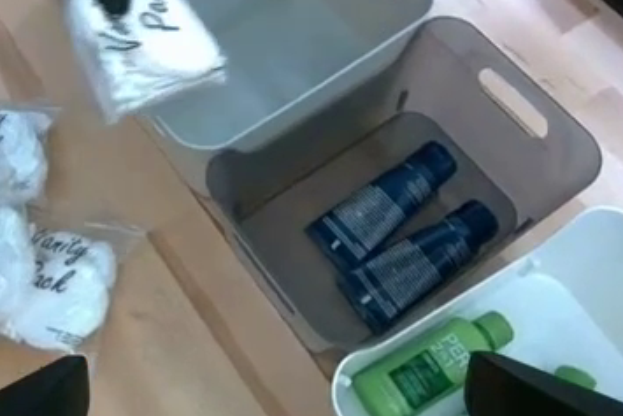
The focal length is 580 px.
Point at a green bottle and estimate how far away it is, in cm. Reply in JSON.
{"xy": [416, 376], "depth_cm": 33.0}
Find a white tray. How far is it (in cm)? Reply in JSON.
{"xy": [587, 318], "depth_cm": 36.4}
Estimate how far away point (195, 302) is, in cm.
38.3
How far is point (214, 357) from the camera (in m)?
0.370
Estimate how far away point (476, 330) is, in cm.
34.0
